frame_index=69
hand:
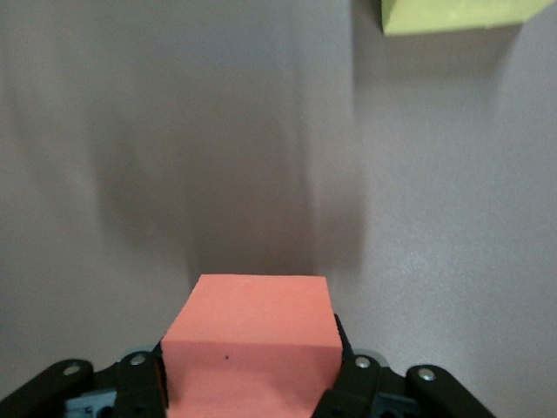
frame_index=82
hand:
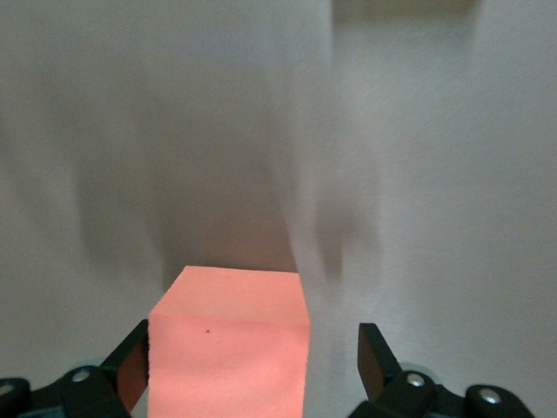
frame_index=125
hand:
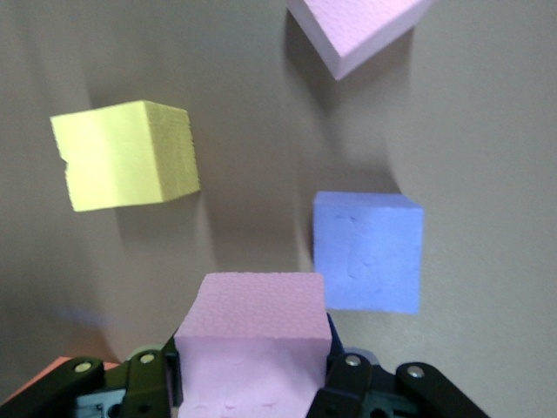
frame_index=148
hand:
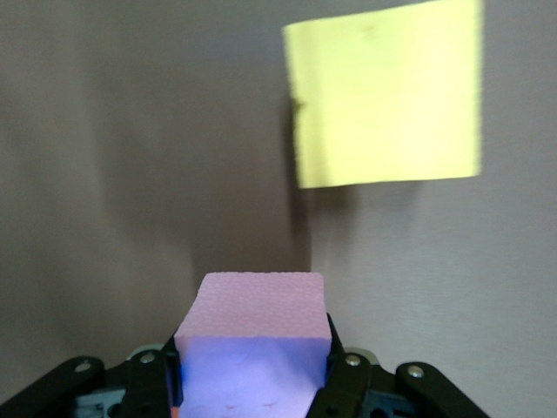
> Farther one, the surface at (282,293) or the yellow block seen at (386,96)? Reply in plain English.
The surface at (282,293) is the more distant one.
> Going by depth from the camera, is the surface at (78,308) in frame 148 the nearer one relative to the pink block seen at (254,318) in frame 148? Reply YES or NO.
NO.
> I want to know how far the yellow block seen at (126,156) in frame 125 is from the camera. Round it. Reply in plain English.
I'd estimate 8 inches.
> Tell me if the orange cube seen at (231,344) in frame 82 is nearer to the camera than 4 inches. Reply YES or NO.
NO.
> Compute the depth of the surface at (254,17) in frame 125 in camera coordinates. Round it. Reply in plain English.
9 inches or so.
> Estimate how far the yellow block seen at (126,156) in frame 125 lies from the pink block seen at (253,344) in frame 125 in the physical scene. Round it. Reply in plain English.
Roughly 5 inches.
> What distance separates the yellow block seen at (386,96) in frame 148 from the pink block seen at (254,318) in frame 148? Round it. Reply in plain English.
I'd say 4 inches.
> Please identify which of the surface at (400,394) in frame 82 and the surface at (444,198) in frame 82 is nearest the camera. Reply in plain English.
Looks like the surface at (400,394) in frame 82.
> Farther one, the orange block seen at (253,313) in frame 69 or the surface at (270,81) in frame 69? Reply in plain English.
the surface at (270,81) in frame 69
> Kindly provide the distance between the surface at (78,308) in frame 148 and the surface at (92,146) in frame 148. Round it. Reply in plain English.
About 4 inches apart.
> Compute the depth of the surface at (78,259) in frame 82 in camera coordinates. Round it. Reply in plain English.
Approximately 8 inches.
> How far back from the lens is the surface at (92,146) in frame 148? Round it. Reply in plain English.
Somewhere near 8 inches.
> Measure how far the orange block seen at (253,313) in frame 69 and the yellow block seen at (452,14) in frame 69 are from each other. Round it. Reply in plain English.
Looks like 6 inches.
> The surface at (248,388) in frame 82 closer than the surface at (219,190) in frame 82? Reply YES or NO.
YES.
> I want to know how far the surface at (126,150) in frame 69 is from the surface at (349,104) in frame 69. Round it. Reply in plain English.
approx 5 inches
